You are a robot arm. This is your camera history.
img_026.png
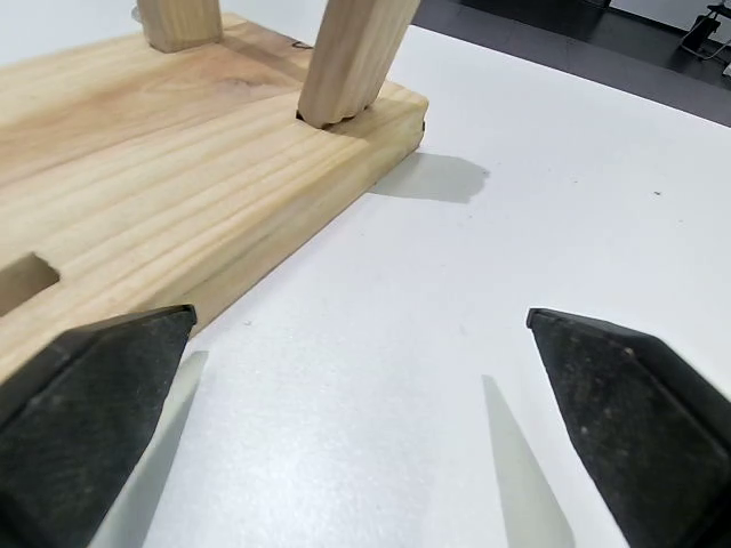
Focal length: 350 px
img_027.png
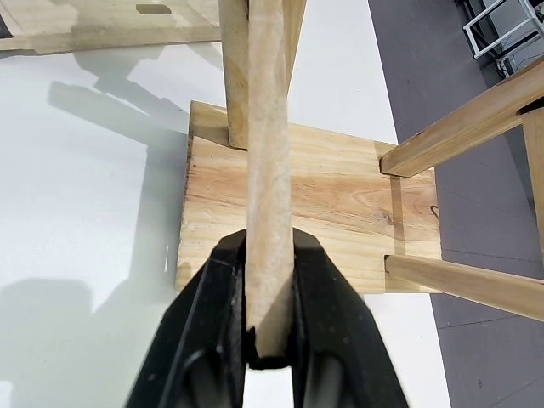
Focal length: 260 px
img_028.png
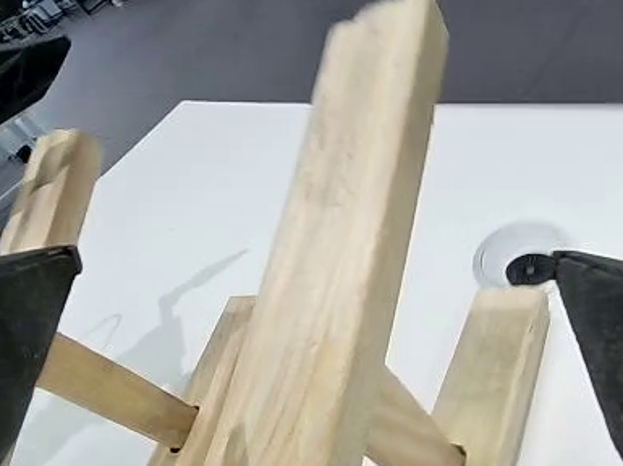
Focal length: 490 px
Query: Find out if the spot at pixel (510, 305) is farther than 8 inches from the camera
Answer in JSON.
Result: {"estimate": true}
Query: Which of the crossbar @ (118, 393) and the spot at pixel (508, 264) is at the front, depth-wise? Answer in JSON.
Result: {"estimate": "crossbar @ (118, 393)"}
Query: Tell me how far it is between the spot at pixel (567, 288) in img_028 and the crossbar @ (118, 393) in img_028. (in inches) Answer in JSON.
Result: {"estimate_in": 8.6}
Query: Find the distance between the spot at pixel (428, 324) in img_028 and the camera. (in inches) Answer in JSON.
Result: {"estimate_in": 11.8}
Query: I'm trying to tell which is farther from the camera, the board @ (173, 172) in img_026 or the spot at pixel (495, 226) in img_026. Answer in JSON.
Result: {"estimate": "spot at pixel (495, 226) in img_026"}
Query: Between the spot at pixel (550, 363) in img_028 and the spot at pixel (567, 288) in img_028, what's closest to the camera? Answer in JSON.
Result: {"estimate": "spot at pixel (567, 288) in img_028"}
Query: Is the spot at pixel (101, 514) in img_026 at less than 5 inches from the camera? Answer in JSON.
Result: {"estimate": true}
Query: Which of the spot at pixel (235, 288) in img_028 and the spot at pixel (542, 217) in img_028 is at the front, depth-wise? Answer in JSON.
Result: {"estimate": "spot at pixel (542, 217) in img_028"}
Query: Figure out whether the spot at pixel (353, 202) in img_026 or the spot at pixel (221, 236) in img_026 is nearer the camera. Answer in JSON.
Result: {"estimate": "spot at pixel (221, 236) in img_026"}
